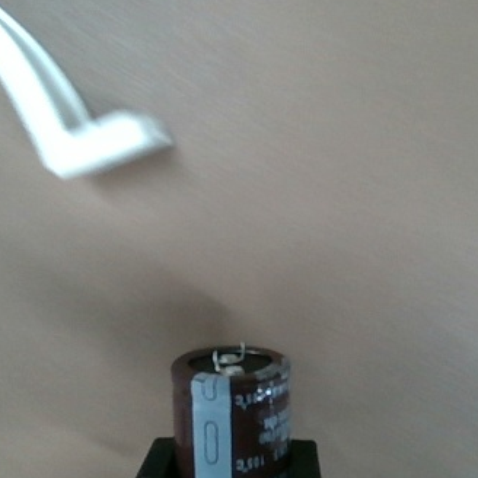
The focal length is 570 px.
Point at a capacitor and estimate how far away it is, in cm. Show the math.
Location: (229, 389)
Edges: (177, 451), (289, 451)
Size in pixels = 289 − 177 = 112 px
Real size ≈ 2.8 cm
Distance = focal length × real size / size in pixels = 570 × 2.8 / 112 = 14.2 cm
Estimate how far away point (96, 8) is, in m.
0.156
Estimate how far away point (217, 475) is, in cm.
13.5
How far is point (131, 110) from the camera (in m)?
0.161
